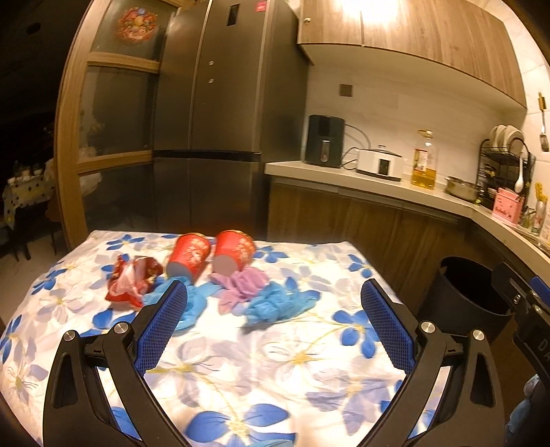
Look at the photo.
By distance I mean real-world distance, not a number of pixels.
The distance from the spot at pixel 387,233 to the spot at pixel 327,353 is 74.7 centimetres.
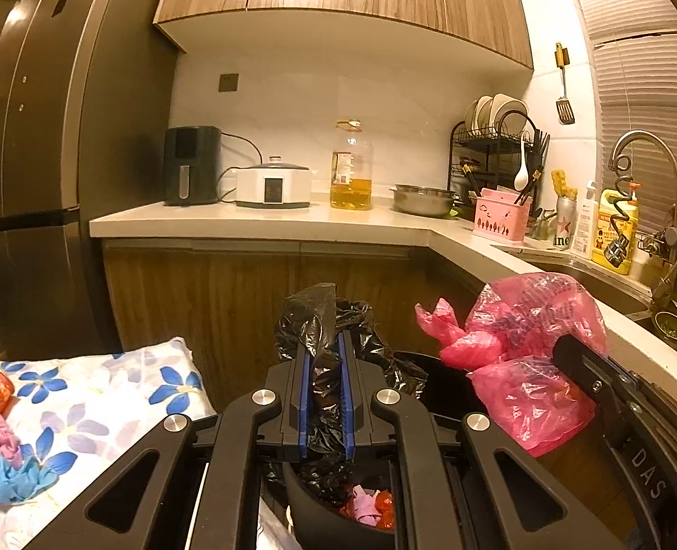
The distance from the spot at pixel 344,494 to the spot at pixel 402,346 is 63.5 centimetres.
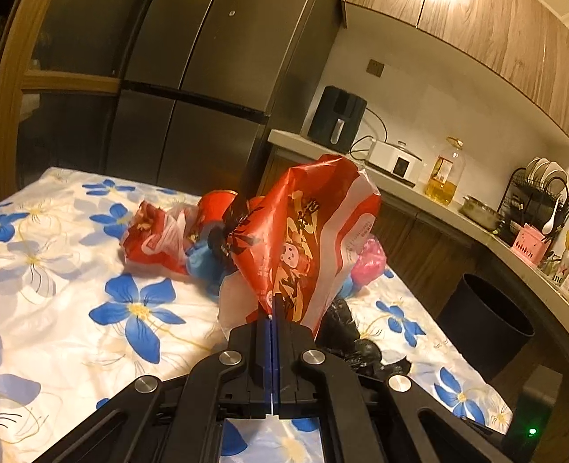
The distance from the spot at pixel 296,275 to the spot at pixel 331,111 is 120.5 centimetres.
